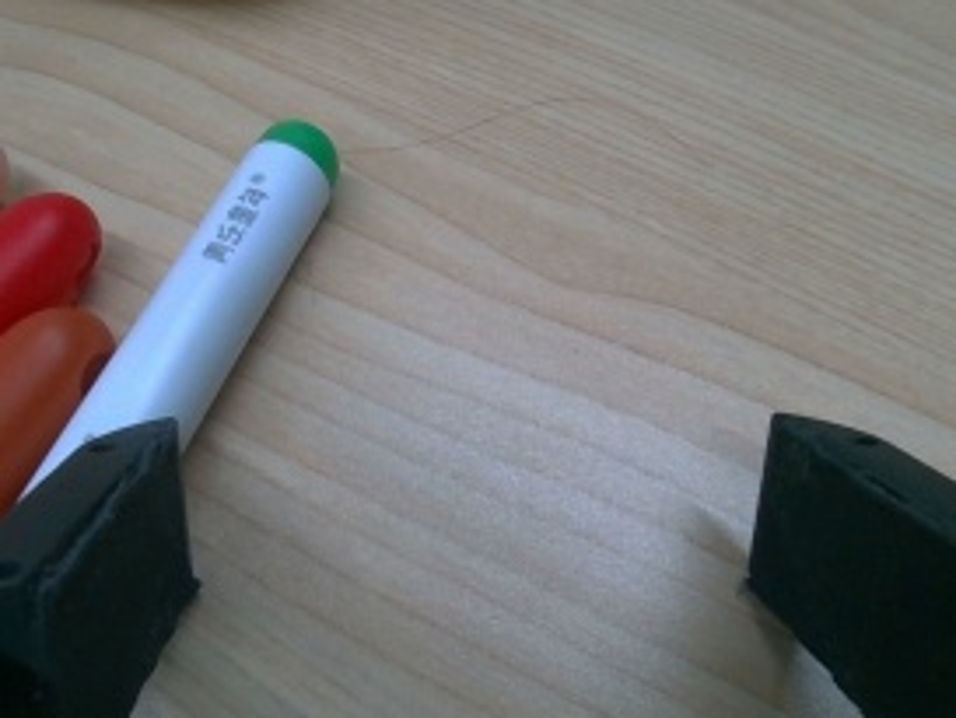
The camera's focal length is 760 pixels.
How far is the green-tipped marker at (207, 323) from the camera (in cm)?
10.9
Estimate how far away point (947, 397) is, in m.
0.117
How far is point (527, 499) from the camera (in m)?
0.109
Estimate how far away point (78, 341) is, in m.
0.105
